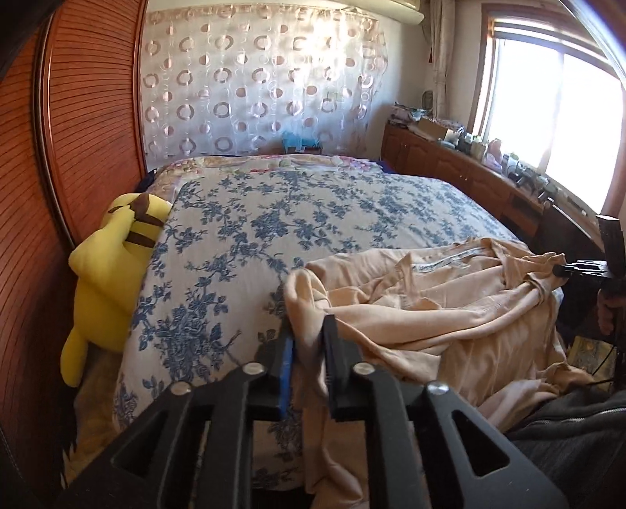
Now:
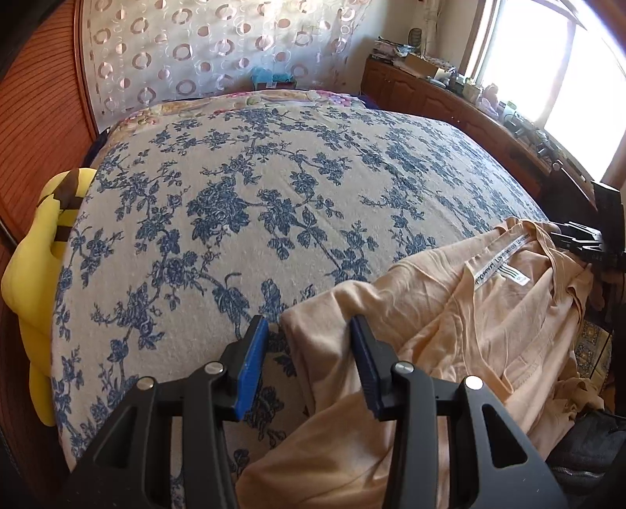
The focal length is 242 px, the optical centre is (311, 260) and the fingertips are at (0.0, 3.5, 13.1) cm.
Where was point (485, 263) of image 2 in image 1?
[436, 260]
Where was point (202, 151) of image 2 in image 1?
[256, 195]
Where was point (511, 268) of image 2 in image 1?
[459, 263]
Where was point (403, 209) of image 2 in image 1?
[382, 232]
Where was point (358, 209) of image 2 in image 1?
[351, 230]
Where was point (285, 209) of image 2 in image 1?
[308, 228]
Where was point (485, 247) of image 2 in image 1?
[439, 253]
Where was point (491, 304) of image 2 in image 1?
[436, 278]
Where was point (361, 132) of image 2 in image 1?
[363, 189]
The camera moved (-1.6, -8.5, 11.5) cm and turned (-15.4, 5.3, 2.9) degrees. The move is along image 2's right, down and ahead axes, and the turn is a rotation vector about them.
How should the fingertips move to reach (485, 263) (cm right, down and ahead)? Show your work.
In image 1: (436, 260)
Lens distortion: too large to triangulate
Depth by eye: about 16.2 cm
Right of the camera: about 14.5 cm
Down from the camera: about 0.2 cm
Offset = (right, down, depth) - fingertips = (14.5, 0.2, 16.2) - (0.0, 3.5, 13.1) = (14.5, -3.3, 3.1) cm
If I closed now, would that point be between the fingertips? no
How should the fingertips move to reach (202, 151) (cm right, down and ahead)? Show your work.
In image 1: (256, 195)
Lens distortion: too large to triangulate
Depth by eye: about 21.8 cm
Right of the camera: about -11.5 cm
Down from the camera: about -11.5 cm
Offset = (right, down, depth) - fingertips = (-11.5, -11.5, 21.8) - (0.0, 3.5, 13.1) = (-11.5, -15.0, 8.7) cm
If I closed now, would that point be between the fingertips? no
